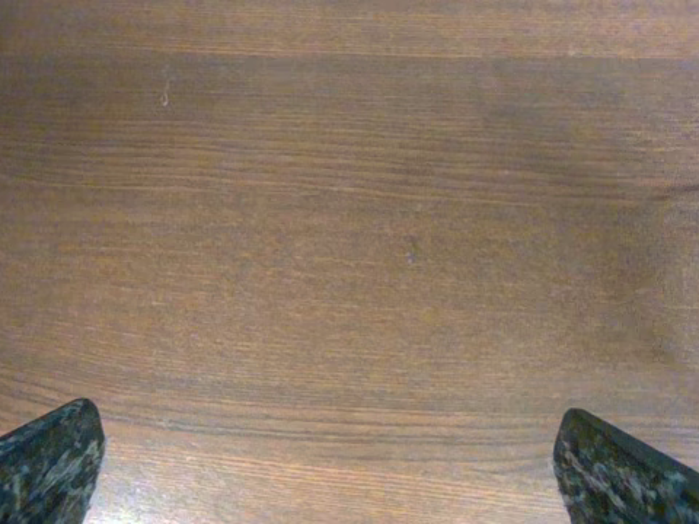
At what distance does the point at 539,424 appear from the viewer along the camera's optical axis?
291mm

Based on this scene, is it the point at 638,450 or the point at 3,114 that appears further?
the point at 3,114

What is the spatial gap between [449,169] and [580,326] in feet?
0.43

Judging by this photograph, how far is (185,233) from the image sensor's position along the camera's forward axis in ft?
1.08

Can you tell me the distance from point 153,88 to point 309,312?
0.21 m

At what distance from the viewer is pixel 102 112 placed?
13.87 inches

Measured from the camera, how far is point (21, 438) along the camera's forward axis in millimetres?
72

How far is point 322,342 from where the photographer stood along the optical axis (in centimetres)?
31.0

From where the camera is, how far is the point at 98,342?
32.4 cm

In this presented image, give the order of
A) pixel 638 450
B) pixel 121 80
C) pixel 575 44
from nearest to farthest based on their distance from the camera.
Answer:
pixel 638 450
pixel 575 44
pixel 121 80

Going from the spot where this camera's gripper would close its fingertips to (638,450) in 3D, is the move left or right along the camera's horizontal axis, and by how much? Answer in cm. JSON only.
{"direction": "right", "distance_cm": 4.9}

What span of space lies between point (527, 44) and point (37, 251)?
382 mm

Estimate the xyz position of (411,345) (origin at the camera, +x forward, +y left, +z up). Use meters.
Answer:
(0.305, -0.040, -0.054)

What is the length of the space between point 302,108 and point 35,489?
0.997 feet

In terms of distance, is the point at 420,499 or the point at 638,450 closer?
the point at 638,450

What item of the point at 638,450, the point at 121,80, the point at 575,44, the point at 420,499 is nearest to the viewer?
the point at 638,450

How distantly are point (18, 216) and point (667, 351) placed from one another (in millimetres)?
455

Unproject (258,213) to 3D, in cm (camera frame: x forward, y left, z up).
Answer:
(32.9, 6.4, 3.4)

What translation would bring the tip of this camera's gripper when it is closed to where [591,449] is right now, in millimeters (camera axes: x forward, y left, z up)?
(-10, -47, 0)

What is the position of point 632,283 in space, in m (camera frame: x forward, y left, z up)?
(0.300, -0.178, -0.013)

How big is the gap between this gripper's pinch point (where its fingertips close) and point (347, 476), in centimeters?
22.5

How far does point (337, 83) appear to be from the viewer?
13.34 inches

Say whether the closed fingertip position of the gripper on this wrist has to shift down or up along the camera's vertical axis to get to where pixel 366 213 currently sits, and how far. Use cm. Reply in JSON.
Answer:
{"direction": "up", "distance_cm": 6.7}

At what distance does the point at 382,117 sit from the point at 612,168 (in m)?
0.16

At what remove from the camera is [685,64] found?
12.56 inches

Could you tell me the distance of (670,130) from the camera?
313 mm
